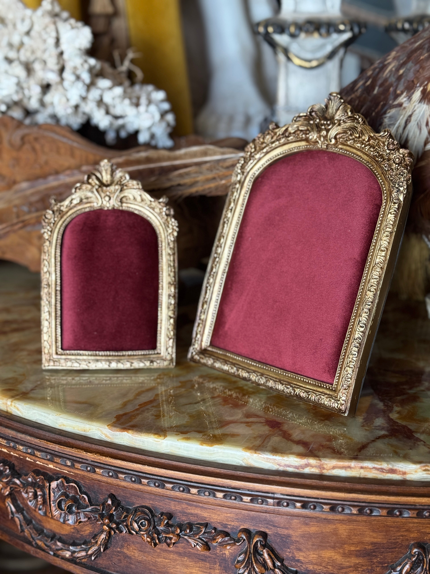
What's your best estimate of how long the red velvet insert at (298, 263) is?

approximately 0.161 m

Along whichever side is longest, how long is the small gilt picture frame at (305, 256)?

approximately 0.214 m

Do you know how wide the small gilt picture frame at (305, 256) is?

approximately 0.129 m

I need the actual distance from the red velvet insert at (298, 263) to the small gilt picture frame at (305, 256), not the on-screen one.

approximately 0.008 m

